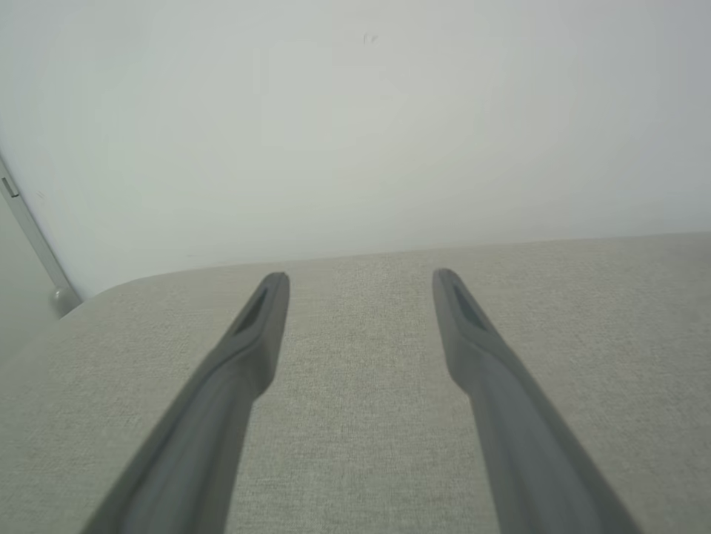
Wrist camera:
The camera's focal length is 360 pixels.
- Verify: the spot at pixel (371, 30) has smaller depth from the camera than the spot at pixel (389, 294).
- nope
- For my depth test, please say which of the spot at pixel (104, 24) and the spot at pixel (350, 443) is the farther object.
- the spot at pixel (104, 24)
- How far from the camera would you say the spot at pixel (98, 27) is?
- 53.9 centimetres
